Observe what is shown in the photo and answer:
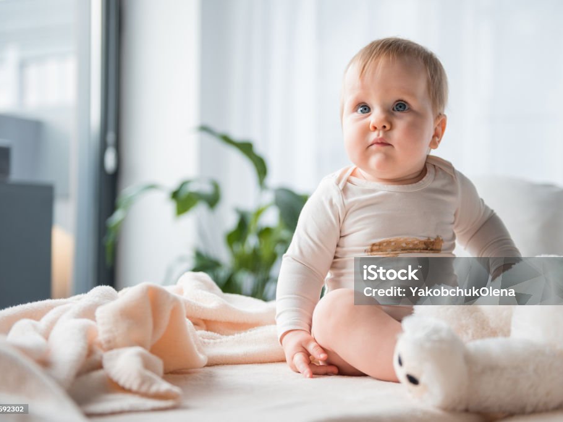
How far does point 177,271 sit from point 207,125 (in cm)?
70

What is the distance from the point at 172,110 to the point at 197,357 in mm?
2177

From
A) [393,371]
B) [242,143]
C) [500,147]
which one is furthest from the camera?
[500,147]

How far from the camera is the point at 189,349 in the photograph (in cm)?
77

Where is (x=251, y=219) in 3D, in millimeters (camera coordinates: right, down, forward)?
(-114, 31, 2299)

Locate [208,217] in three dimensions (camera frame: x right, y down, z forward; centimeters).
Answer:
(-35, 3, 290)

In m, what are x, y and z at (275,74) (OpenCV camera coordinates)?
(-0.03, -0.65, 2.85)

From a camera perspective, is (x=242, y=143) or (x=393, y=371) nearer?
(x=393, y=371)

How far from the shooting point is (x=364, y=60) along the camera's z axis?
95cm

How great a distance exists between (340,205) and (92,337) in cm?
44

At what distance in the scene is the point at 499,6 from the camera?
255cm

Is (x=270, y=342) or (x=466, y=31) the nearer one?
(x=270, y=342)

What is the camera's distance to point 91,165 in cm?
279

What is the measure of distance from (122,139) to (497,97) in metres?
1.74

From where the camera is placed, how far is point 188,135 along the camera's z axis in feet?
9.15

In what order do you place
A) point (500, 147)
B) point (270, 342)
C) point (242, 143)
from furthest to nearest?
1. point (500, 147)
2. point (242, 143)
3. point (270, 342)

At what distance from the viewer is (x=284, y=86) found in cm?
284

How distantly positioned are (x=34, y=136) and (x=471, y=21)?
1.89 m

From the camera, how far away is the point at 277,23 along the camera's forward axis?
2.83m

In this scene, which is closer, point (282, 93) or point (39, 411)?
point (39, 411)

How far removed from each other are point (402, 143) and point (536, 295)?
1.11ft

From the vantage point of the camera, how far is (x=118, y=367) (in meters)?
0.63

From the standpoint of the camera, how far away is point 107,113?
2.87m
